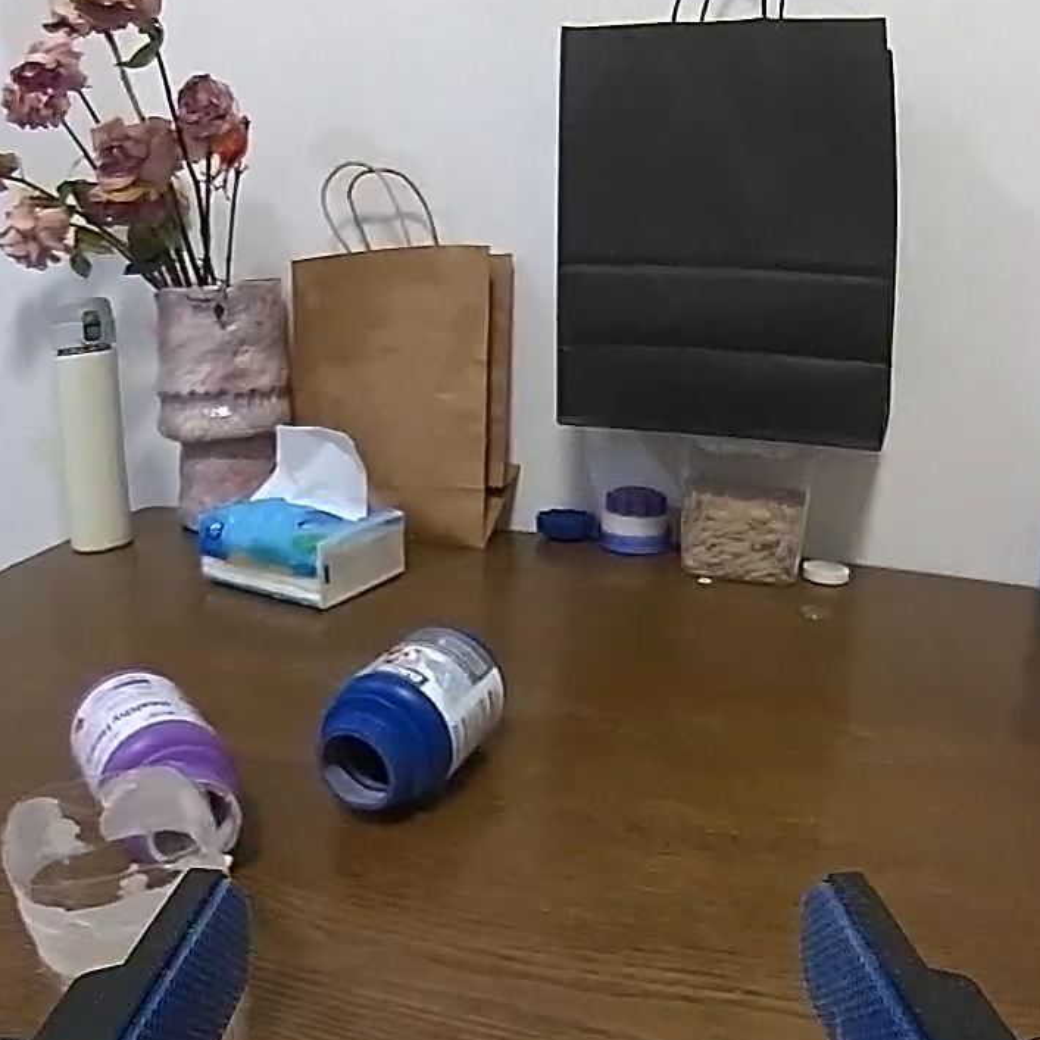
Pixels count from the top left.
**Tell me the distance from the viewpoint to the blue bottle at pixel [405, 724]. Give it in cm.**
38.1 cm

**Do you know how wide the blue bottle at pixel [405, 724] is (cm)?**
6.1 cm

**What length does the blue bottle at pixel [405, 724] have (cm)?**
10.2 cm

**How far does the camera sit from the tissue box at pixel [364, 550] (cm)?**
66.4 cm

